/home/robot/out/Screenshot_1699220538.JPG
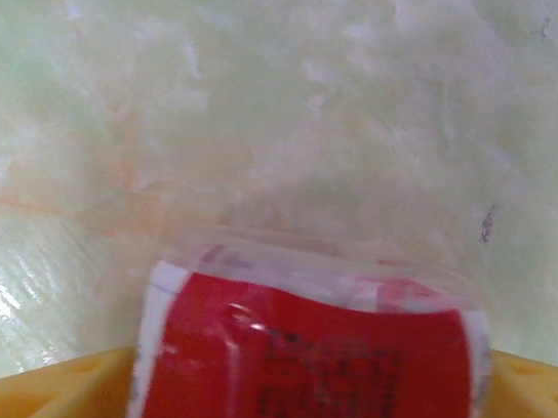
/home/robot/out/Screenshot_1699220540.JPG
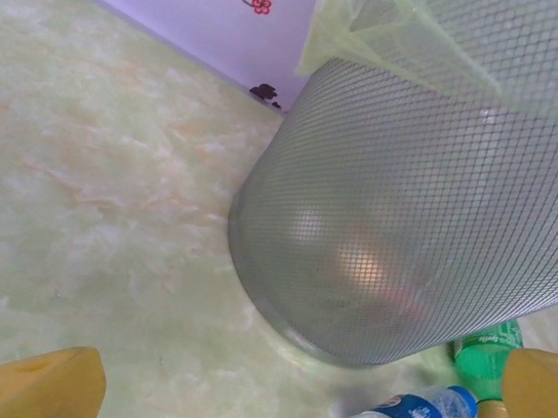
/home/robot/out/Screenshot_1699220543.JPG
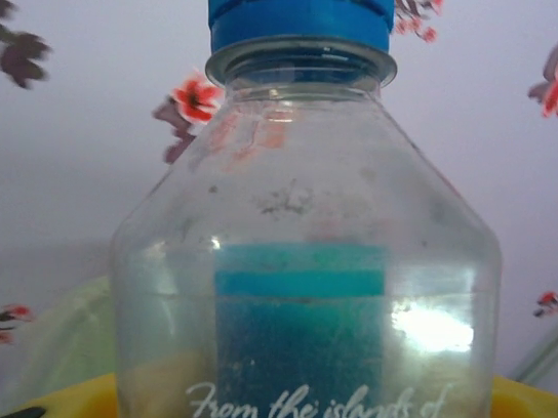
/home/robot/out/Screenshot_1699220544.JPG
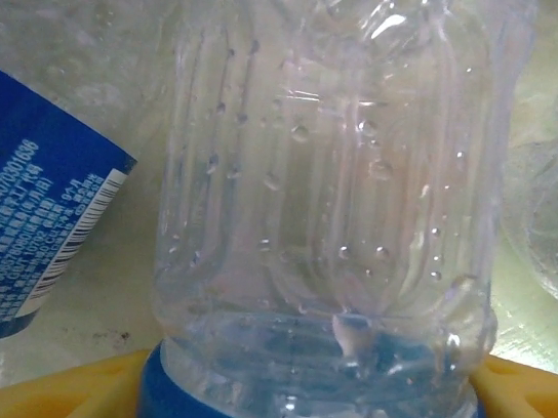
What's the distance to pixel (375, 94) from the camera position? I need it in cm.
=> about 11.3 cm
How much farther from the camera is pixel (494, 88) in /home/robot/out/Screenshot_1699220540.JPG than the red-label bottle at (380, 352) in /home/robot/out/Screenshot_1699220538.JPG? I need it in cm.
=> 7.8 cm
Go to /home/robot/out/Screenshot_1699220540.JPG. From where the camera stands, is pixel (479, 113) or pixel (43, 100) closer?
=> pixel (479, 113)
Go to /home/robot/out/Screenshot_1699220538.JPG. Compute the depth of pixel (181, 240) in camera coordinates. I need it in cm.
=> about 10.5 cm
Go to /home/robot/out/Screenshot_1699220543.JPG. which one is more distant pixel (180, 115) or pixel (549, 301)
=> pixel (549, 301)
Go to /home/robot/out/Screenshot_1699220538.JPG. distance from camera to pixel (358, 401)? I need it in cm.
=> about 6.7 cm
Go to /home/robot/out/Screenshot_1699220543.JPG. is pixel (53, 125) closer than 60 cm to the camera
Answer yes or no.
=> yes
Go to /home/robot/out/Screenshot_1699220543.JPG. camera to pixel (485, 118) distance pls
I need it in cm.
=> about 43.4 cm
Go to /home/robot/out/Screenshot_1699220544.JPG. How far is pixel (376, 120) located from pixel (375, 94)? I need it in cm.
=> about 0.7 cm
